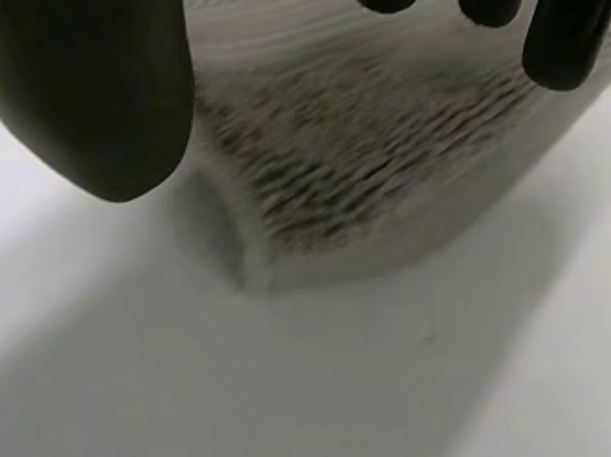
(1) Let me know whether the spot at pixel <480, 433> is farther from the camera than 30 cm.
Solution: no
(2) Has the spot at pixel <396, 298> got more than 10 cm of space between it and the camera?
Solution: yes
(3) distance from camera to the spot at pixel <608, 287>? Tell me briefly.
Solution: I'd say 18.5 cm.
(4) Depth check: is the spot at pixel <229, 431> in front of the spot at pixel <210, 223> from the camera's point of view?
Solution: yes
(5) Are the camera and the spot at pixel <435, 298> separated by more than 13 cm?
Solution: yes
(6) How much distance separates the camera from the spot at pixel <512, 403>? Tell me briefly.
Solution: Depth: 15.6 cm.
(7) How far is the spot at pixel <608, 287> to the spot at pixel <512, 403>? Tell me briefly.
Solution: Just about 4.9 cm.
